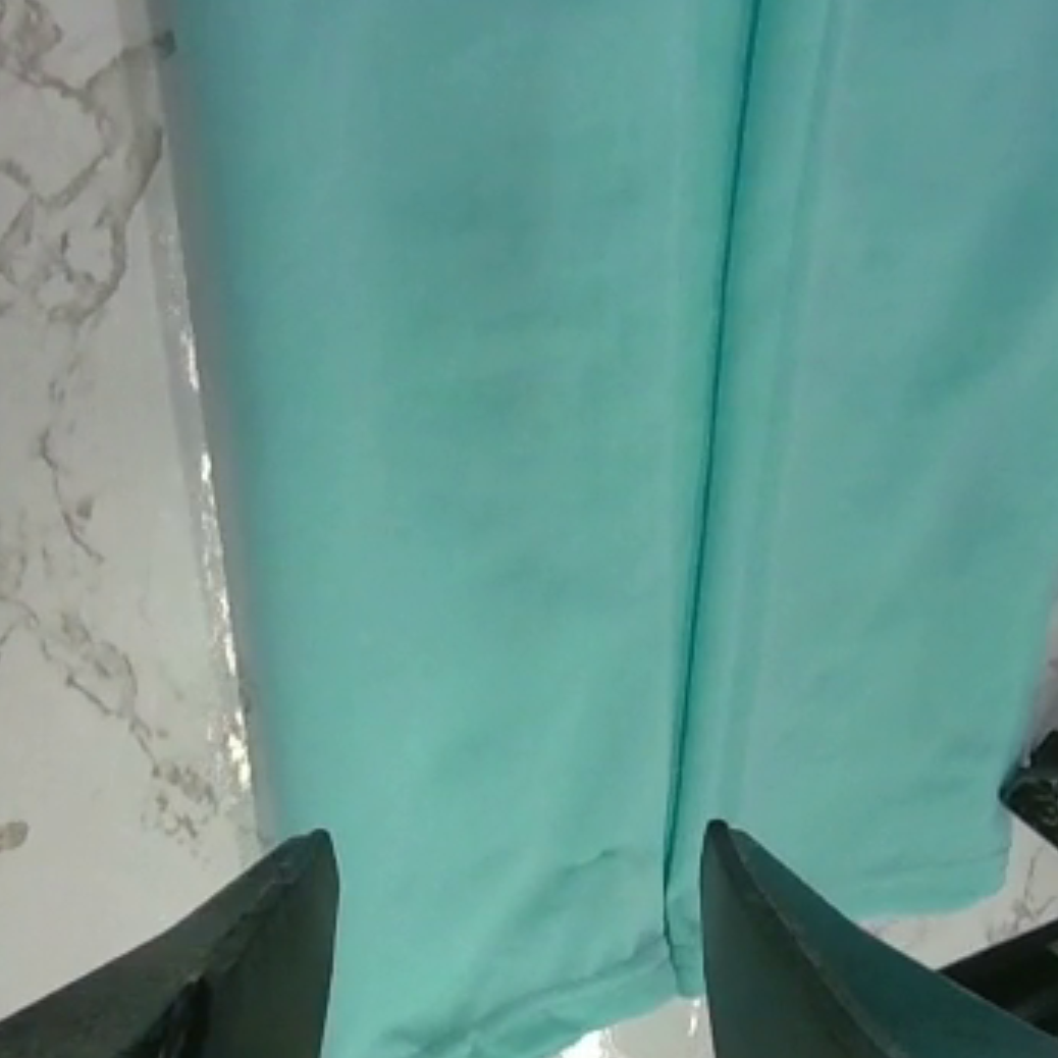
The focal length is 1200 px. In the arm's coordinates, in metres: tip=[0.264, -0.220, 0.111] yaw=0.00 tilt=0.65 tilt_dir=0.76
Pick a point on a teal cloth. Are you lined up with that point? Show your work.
Teal cloth: pixel (652, 316)
Where the gripper would land if lowered vertically: (259, 605)
Error right in the picture ≈ 0.087 m
Error up in the picture ≈ 0.047 m
Picture right, in the arm's axes = (cos(yaw), sin(yaw)) = (cos(0.00), sin(0.00)) = (1.000, 0.000)
Picture up, in the arm's axes = (-sin(yaw), cos(yaw)) = (0.000, 1.000)
Move = error right × picture right + error up × picture up = 0.087 × (1.000, 0.000) + 0.047 × (0.000, 1.000) = (0.087, 0.047) m
New position = tip + move = (0.264, -0.220) + (0.087, 0.047) = (0.351, -0.173) m
Length of the move = √(0.087² + 0.047²) = 0.099 m
Lined up (within 0.02 m)? 0.099 ≥ 0.02, so no
